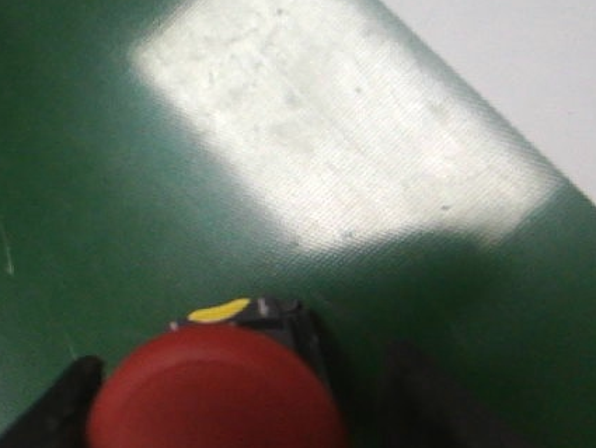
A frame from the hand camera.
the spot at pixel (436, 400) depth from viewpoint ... 9.4 cm.
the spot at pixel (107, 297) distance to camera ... 17.4 cm.
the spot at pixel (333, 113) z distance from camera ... 17.3 cm.
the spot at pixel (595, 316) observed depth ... 16.4 cm.
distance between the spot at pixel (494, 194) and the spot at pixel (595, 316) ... 3.5 cm.
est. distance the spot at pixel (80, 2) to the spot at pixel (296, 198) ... 8.0 cm.
